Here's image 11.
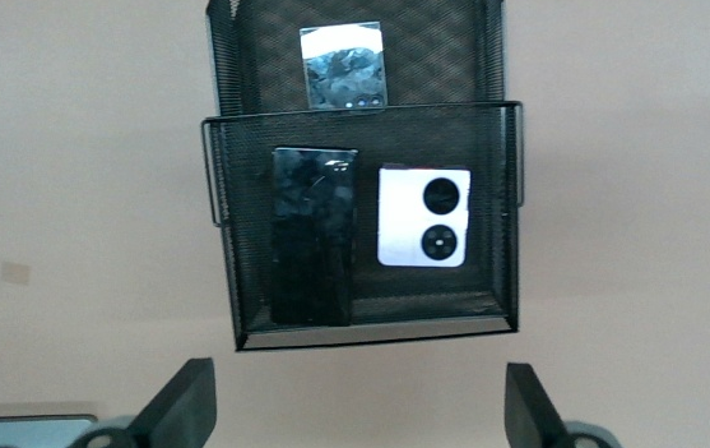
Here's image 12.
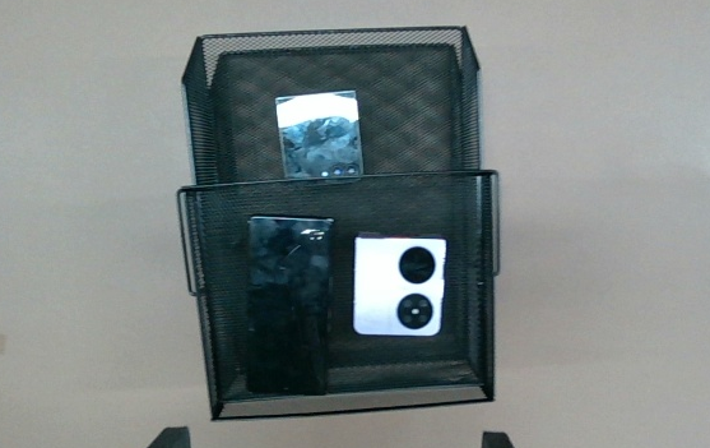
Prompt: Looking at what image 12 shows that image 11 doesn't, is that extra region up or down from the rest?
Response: up

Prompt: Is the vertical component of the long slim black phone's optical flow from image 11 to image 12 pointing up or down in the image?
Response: down

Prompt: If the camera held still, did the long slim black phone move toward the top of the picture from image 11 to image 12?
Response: no

